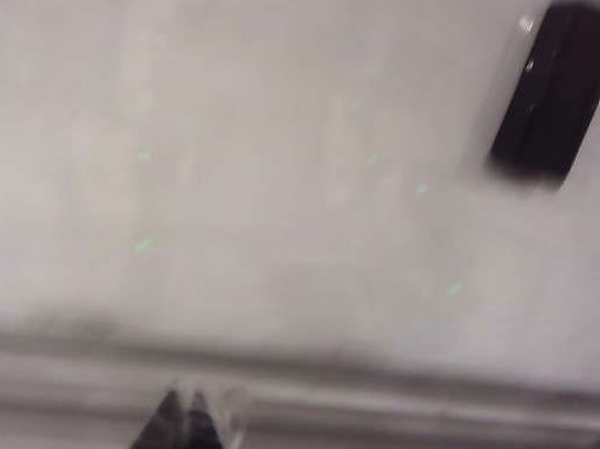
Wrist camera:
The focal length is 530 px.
### The ledge @ (413, 411) is the target. How far do I shift sideways and vertically to align? Use a full sentence.
Centering the claw on the ledge @ (413, 411) means moving it 15.2 centimeters to the right and 28.3 centimeters down.

### The black eraser @ (552, 91) sideways from the fingers: how far? Use a full sentence.
The horizontal offset in the image from the tool tip to the black eraser @ (552, 91) is 23.7 centimeters to the right.

### How far forward must the end effector still travel before its fingertips draw even with the black eraser @ (552, 91)? Use a full sentence.
Moving straight along its axis, the tool tip reaches the level of the black eraser @ (552, 91) after 31.3 centimeters.

### Would moving the gripper 10 centimeters in its pointing direction leave it still before the whiteboard @ (199, 146)?
yes

### Along the gripper's pointing direction, how far is the fingertip plane from the ledge @ (413, 411)? Use a full sentence.
Ignoring sideways offset, the ledge @ (413, 411) is ahead of the fingertips along the gripper's axis by 22.9 centimeters.

